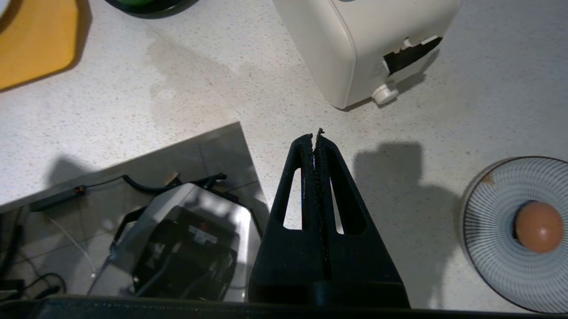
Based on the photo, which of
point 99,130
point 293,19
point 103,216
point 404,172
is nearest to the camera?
point 293,19

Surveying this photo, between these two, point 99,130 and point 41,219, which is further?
point 41,219

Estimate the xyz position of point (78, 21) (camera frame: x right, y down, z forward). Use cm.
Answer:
(-33.1, -22.2, 44.6)

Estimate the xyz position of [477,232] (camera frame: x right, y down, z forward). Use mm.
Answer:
(245, 92, 360)

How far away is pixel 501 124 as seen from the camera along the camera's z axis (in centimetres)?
39.0

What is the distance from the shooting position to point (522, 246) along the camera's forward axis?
0.36m

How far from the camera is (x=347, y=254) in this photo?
7.6 cm

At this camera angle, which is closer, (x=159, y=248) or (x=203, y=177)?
(x=159, y=248)

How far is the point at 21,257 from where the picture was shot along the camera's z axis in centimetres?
128.6

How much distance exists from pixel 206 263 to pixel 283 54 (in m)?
0.82

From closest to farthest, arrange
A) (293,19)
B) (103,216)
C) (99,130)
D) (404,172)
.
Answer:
(293,19) → (404,172) → (99,130) → (103,216)

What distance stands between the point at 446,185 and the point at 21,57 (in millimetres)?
673

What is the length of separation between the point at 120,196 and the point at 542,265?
140.5cm

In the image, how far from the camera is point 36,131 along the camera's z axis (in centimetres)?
43.1

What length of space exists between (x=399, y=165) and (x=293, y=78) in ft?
0.64

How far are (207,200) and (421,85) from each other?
80.5cm

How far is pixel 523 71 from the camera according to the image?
1.304 feet

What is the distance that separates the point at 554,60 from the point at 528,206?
0.22 m

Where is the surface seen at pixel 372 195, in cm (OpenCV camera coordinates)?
(11.8, 4.8, 38.9)

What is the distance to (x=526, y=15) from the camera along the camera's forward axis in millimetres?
408

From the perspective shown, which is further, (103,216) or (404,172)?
(103,216)

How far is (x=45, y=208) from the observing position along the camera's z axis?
1292 mm

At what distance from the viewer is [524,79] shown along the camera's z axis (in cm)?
39.6
